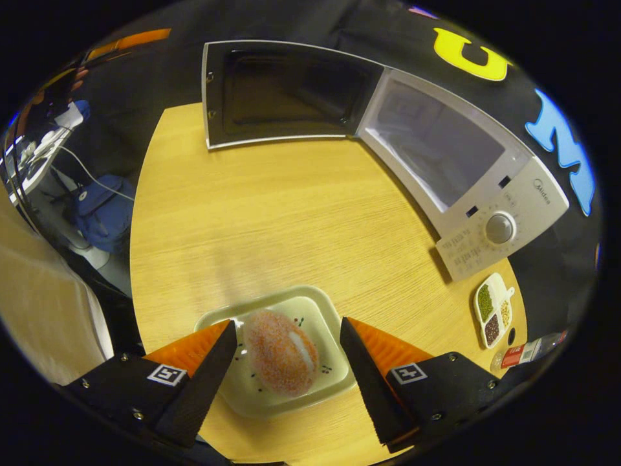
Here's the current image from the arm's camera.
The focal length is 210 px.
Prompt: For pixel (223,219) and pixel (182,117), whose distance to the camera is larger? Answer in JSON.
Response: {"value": "pixel (182,117)"}

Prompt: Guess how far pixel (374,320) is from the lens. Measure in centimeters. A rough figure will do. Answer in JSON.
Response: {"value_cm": 23}

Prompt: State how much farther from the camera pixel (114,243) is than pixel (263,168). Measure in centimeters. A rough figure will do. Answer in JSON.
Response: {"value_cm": 13}

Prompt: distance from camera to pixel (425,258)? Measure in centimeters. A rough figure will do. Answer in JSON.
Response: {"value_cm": 30}

